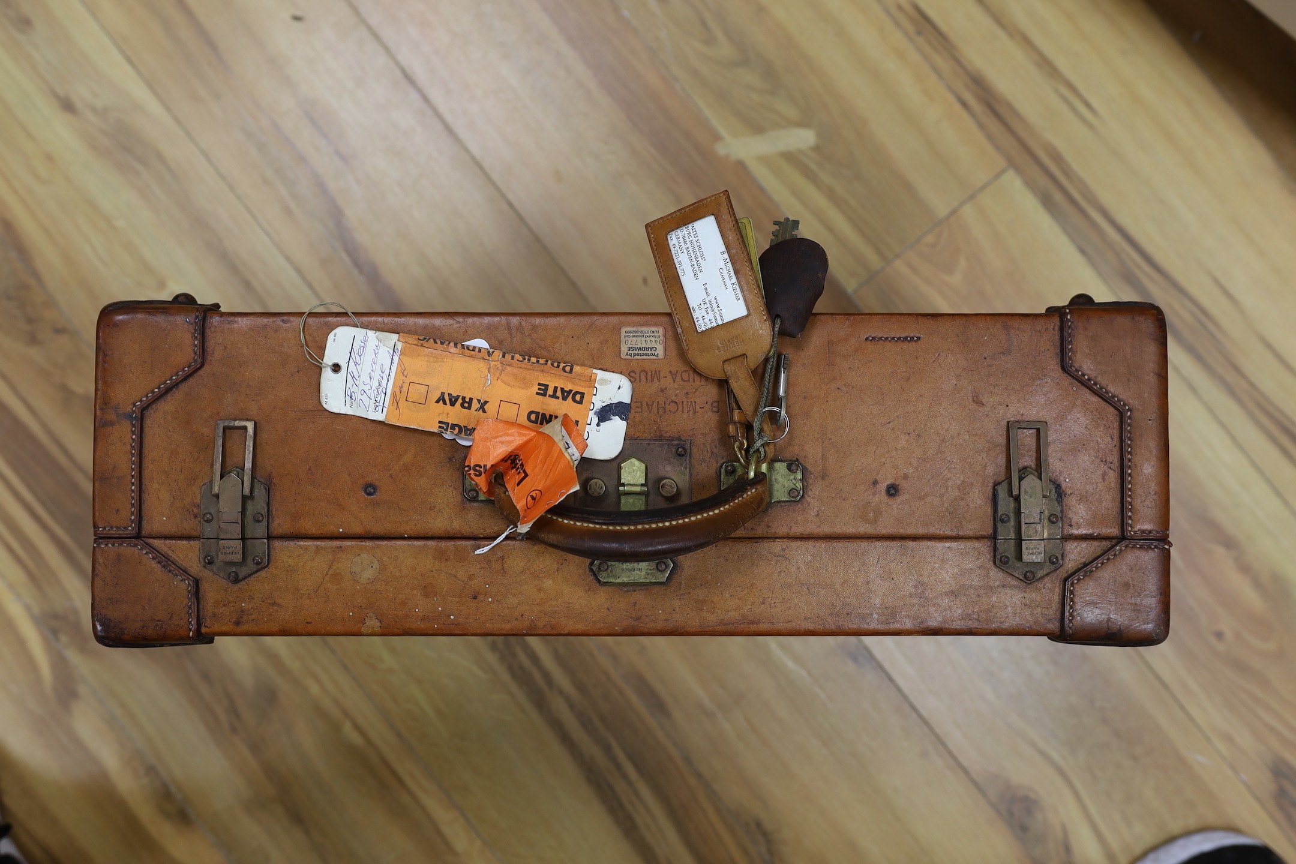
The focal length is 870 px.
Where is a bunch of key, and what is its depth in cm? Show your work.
Position in the image: (789, 318)
Endpoints: (761, 460), (797, 222)
Apparent span = √((797 - 761)² + (460 - 222)²) = 241 px
Real span ≈ 13.2 cm
Depth = focal length × real span / apparent span = 870 × 13.2 / 241 = 47.7 cm
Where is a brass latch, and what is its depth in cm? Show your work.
Position in the image: (233, 513)
Endpoints: (233, 582), (235, 420)
Apparent span = √((235 - 233)² + (582 - 420)²) = 162 px
Real span ≈ 9.1 cm
Depth = focal length × real span / apparent span = 870 × 9.1 / 162 = 48.9 cm
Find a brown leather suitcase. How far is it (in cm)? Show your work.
Position in the image: (793, 567)
Endpoints: (101, 490), (1167, 482)
Apparent span = √((1167 - 101)² + (490 - 482)²) = 1066 px
Real span ≈ 60.2 cm
Depth = focal length × real span / apparent span = 870 × 60.2 / 1066 = 49.1 cm
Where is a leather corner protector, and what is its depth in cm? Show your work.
Position in the image: (128, 392)
Endpoints: (100, 534), (159, 300)
Apparent span = √((159 - 100)² + (534 - 300)²) = 241 px
Real span ≈ 13.5 cm
Depth = focal length × real span / apparent span = 870 × 13.5 / 241 = 48.7 cm
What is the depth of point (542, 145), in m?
0.66
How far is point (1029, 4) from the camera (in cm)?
66.2
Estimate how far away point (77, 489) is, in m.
0.66
